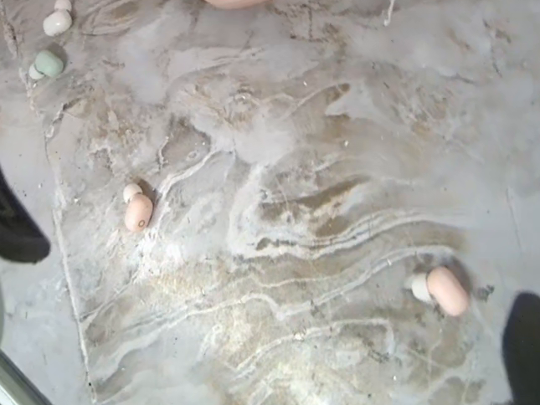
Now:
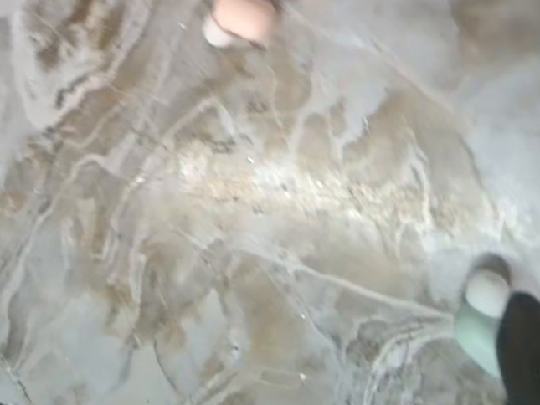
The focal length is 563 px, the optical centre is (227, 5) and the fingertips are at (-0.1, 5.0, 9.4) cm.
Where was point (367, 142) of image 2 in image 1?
out of view
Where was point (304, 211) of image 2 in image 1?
out of view
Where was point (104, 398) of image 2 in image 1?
out of view
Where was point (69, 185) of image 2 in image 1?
[234, 304]
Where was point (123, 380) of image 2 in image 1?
out of view
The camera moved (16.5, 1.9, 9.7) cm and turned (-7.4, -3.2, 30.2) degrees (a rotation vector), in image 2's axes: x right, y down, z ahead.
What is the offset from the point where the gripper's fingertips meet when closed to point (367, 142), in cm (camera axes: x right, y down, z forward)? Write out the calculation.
In image 1: out of view, so can't triangulate
Estimated depth ~ 18.5 cm
Right of the camera ~ 4.6 cm
Down from the camera ~ 4.2 cm
From the fingertips = (right, down, depth) - fingertips = (4.6, 4.2, 18.5) - (-0.1, 5.0, 9.4) = (4.7, -0.8, 9.1) cm
Would closing now pinch that exact spot? no
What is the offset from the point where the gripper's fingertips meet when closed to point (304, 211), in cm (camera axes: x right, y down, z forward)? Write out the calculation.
In image 1: out of view, so can't triangulate
Estimated depth ~ 20.0 cm
Right of the camera ~ 2.7 cm
Down from the camera ~ 6.8 cm
From the fingertips = (right, down, depth) - fingertips = (2.7, 6.8, 20.0) - (-0.1, 5.0, 9.4) = (2.8, 1.8, 10.6) cm
Would closing now pinch that exact spot? no
